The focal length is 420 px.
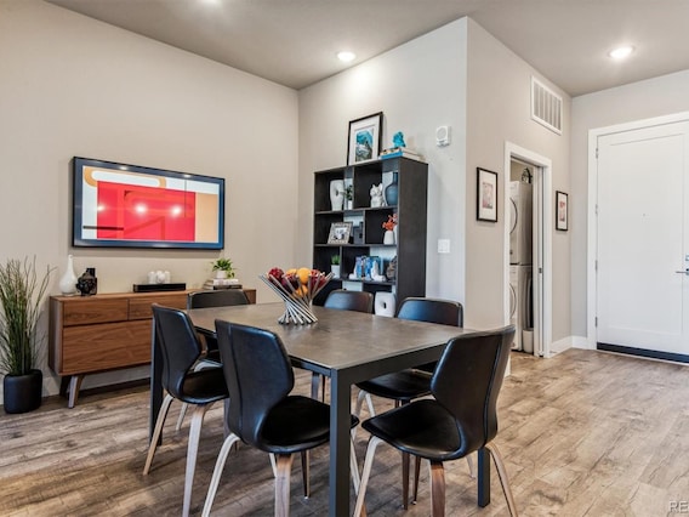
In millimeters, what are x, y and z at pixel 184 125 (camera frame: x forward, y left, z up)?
(4032, 1496, 1250)

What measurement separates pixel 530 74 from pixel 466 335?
3905mm

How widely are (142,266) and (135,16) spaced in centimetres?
204

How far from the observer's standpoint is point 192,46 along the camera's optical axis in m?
3.95

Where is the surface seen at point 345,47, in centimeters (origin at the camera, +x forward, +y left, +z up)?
(392, -1, 195)

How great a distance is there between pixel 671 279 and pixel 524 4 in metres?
3.18

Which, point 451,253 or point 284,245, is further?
point 284,245

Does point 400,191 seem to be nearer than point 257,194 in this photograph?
Yes

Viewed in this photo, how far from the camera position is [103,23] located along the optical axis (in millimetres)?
3558

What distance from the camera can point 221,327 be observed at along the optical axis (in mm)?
1474

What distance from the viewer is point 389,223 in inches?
146

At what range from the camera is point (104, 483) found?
80.1 inches

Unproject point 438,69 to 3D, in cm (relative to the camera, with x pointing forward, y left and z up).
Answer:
(358, -80, 161)

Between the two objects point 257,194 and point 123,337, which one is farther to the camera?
point 257,194

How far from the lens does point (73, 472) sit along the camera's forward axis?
7.04 feet

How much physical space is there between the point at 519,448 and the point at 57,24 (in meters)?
4.42

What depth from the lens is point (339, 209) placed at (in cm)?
416

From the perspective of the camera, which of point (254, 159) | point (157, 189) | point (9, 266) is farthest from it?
point (254, 159)

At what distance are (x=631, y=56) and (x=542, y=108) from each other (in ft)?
2.82

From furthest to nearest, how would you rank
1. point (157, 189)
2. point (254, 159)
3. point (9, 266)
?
point (254, 159)
point (157, 189)
point (9, 266)

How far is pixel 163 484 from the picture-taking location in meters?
2.01

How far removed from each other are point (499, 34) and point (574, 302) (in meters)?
3.18

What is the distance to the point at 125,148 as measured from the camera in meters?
3.68
